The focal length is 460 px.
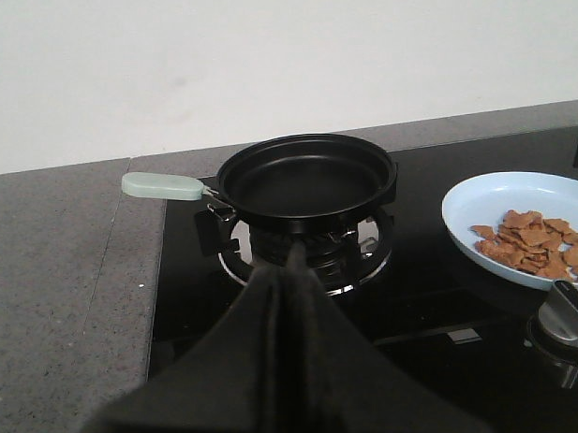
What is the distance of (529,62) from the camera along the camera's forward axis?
706mm

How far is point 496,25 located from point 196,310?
0.59 metres

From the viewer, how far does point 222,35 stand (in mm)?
608

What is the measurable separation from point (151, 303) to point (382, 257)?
21.7 cm

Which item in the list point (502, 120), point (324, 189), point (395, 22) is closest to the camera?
point (324, 189)

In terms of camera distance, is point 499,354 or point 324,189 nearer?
point 499,354

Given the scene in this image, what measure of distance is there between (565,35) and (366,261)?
1.774ft

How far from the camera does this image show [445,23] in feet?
2.13

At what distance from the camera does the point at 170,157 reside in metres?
0.67

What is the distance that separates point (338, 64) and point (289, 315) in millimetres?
606

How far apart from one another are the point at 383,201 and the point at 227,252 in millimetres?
158

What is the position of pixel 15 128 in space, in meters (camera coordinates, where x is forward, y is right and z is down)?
(0.631, -0.375, -0.121)

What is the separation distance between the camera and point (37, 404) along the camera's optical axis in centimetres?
34.3

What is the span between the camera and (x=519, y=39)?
2.237 ft

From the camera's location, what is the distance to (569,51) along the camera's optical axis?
2.324 ft

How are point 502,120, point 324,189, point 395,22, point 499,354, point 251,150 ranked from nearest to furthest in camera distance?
point 499,354 → point 324,189 → point 251,150 → point 395,22 → point 502,120

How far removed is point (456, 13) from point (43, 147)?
0.61m

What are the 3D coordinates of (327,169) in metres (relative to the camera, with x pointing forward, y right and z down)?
(0.475, 0.040, -0.049)

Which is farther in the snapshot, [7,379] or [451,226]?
[451,226]

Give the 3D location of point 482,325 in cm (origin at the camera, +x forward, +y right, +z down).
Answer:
(37.0, 15.3, 8.6)

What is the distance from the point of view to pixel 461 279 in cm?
41.6

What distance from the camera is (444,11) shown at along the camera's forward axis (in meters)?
0.64

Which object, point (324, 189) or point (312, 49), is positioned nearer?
point (324, 189)
